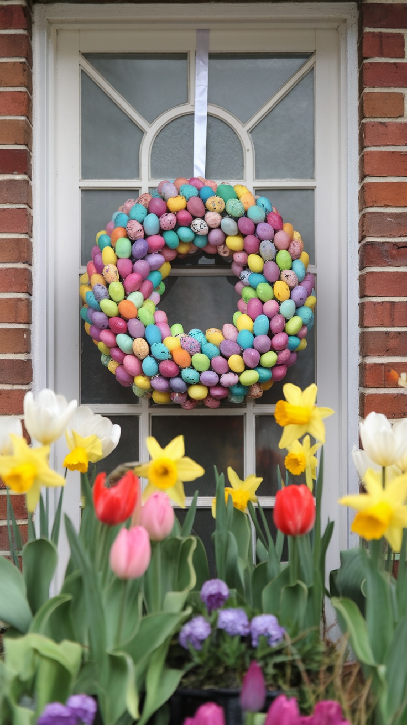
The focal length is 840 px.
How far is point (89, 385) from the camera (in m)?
2.121
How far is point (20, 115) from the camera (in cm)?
199.8
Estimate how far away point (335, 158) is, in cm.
211.9
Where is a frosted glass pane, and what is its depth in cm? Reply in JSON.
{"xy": [287, 136], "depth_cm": 213.2}
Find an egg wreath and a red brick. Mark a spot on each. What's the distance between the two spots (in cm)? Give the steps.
Egg wreath: at (143, 286), depth ≈ 193.6 cm
Red brick: at (383, 284), depth ≈ 198.5 cm
Offset in the image plane ≈ 56.4 cm
Depth offset = 198.5 − 193.6 = 4.9 cm
Total distance = √(offset in the image plane² + depth offset²) = √(56.4² + 4.9²) = 56.6 cm
